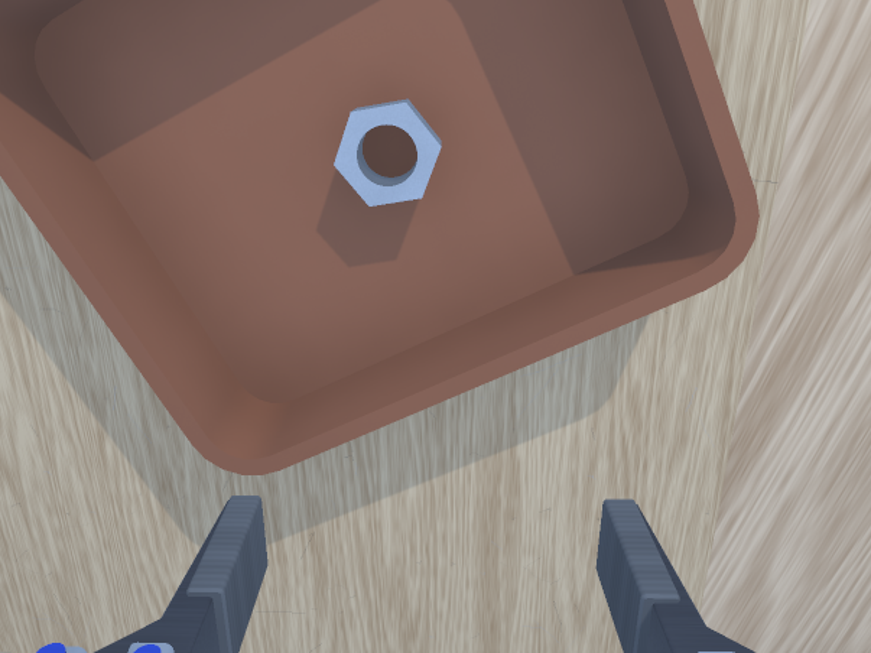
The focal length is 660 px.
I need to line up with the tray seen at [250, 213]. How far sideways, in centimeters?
left 6.8 cm
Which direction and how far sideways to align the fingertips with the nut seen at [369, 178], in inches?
left 0.9 in
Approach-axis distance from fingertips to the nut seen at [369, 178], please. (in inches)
4.3 in
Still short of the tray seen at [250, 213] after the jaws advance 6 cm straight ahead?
yes
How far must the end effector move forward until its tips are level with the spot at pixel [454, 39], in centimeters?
12.2 cm
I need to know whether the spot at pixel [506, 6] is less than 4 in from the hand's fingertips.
no
